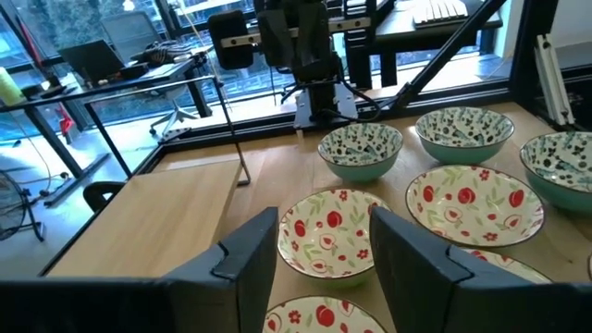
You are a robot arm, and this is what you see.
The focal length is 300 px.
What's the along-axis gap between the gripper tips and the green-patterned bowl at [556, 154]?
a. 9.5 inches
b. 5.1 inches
a.
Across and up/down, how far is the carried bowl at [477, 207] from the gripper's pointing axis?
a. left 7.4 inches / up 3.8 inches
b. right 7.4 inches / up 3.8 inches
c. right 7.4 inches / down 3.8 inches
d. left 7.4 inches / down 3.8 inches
c.
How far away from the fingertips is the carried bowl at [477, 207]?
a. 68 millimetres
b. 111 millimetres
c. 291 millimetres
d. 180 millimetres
c.
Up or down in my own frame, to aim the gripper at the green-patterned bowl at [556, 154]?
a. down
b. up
a.
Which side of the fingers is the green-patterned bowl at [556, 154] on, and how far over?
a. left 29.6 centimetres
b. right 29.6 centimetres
b.
